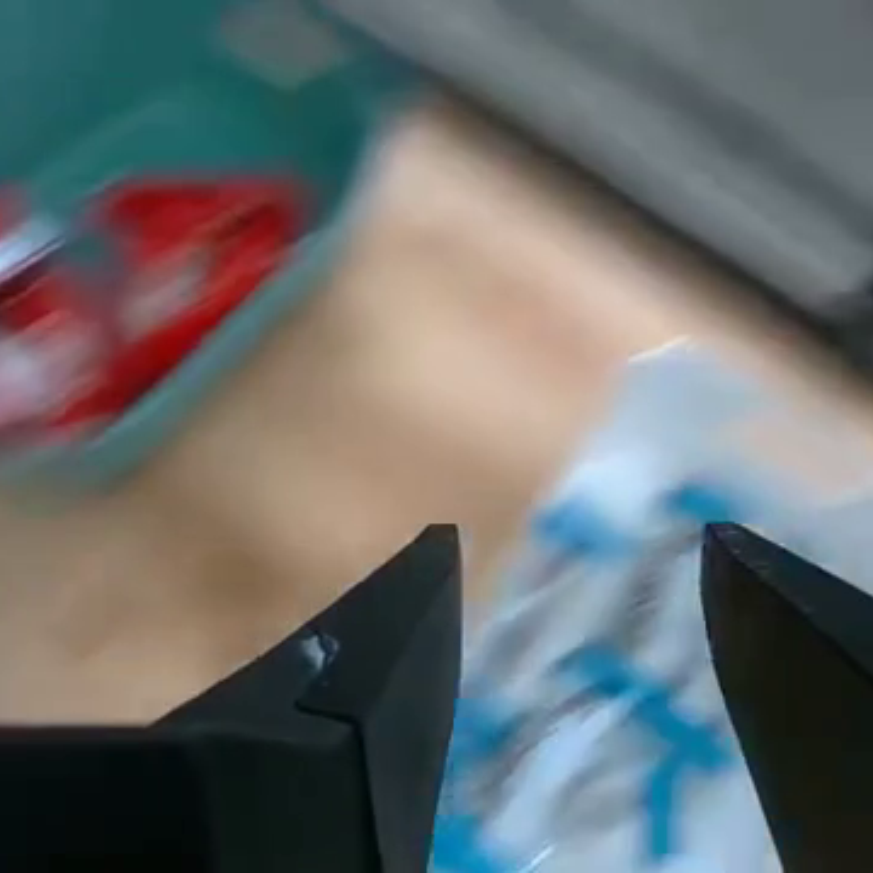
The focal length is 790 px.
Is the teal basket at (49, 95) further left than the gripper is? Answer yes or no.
Yes

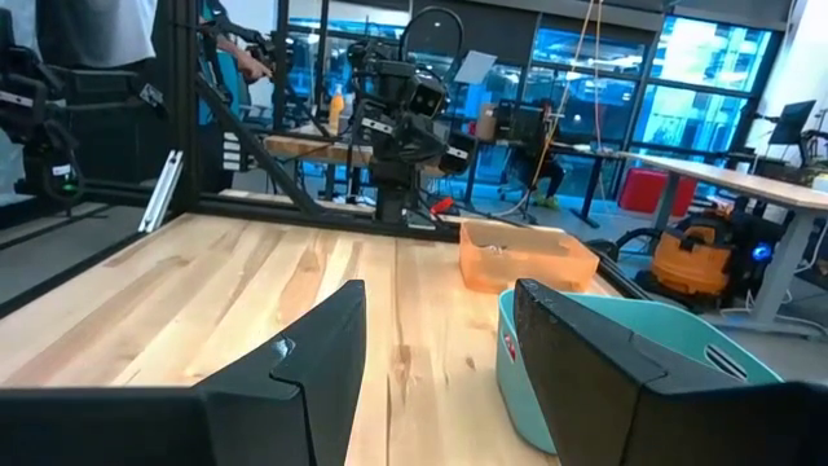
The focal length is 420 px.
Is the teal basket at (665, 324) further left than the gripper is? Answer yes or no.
No

